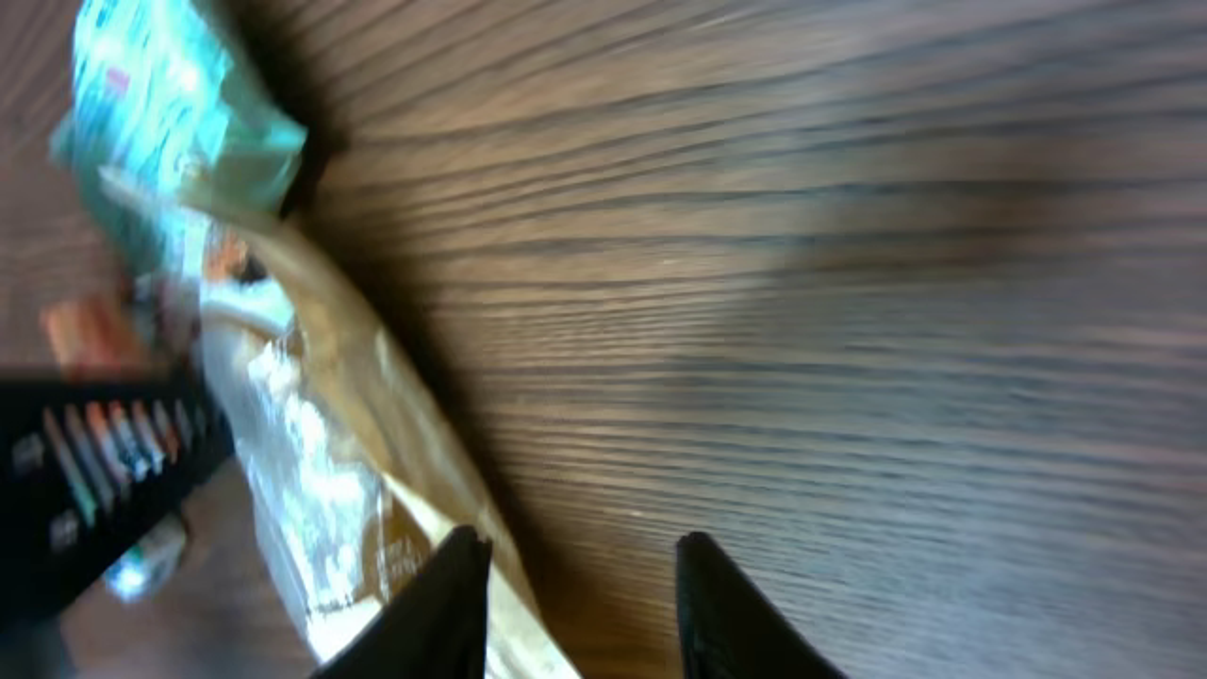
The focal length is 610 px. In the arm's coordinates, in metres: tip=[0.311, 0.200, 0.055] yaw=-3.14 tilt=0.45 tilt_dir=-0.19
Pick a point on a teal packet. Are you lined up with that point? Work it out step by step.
Teal packet: pixel (174, 123)
Spot straight below the gripper: (713, 399)
Error right in the image: about -0.139 m
Error up in the image: about 0.064 m
Image right, in the arm's axes = (cos(yaw), sin(yaw)) = (cos(-3.14), sin(-3.14)) = (-1.000, -0.002)
Image up, in the arm's axes = (-sin(yaw), cos(yaw)) = (0.002, -1.000)
Move = error right * image right + error up * image up = -0.139 * (-1.000, -0.002) + 0.064 * (0.002, -1.000) = (0.139, -0.064) m
Goal = tip + move = (0.311, 0.200) + (0.139, -0.064) = (0.450, 0.136) m
Distance to move = sqrt(0.139^2 + (-0.064)^2) = 0.153 m
Lined up (within 0.02 m)? 0.153 >= 0.02, so no
